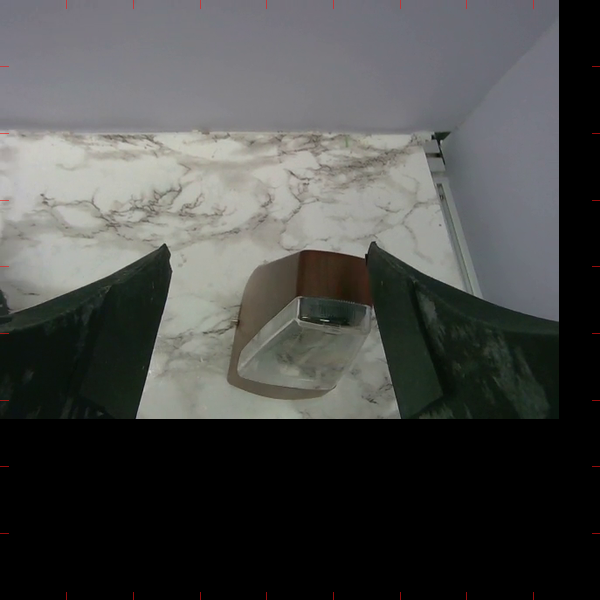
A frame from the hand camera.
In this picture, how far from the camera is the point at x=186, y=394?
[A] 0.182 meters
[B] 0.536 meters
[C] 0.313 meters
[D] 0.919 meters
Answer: [C] 0.313 meters
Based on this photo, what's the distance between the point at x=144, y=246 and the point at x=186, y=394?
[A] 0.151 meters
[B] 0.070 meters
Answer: [A] 0.151 meters
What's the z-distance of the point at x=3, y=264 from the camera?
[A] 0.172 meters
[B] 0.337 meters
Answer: [B] 0.337 meters
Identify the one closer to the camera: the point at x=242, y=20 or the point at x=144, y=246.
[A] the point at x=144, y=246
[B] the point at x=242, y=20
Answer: [B] the point at x=242, y=20
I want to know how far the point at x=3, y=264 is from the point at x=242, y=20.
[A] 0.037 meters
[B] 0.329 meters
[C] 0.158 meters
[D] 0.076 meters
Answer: [B] 0.329 meters
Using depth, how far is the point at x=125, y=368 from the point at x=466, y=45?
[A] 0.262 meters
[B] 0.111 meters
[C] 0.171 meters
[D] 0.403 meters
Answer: [D] 0.403 meters
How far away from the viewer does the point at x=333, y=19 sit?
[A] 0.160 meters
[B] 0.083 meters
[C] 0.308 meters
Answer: [C] 0.308 meters
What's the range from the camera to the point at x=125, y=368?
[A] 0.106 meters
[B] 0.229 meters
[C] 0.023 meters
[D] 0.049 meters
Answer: [A] 0.106 meters
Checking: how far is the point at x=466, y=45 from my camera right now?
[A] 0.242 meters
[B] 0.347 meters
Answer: [B] 0.347 meters
